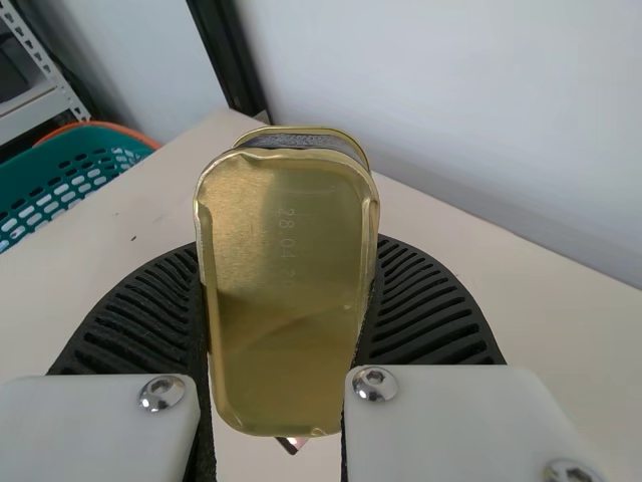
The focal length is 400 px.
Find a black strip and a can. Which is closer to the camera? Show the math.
Black strip: at (217, 20), depth ≈ 48.0 cm
Can: at (286, 203), depth ≈ 9.3 cm
Depths: 9.3 < 48.0
Closer to the camera: can
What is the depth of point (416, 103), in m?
0.39
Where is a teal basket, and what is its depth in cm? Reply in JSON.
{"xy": [50, 178], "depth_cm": 72.6}
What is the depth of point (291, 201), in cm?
9.3
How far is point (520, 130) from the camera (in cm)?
32.7
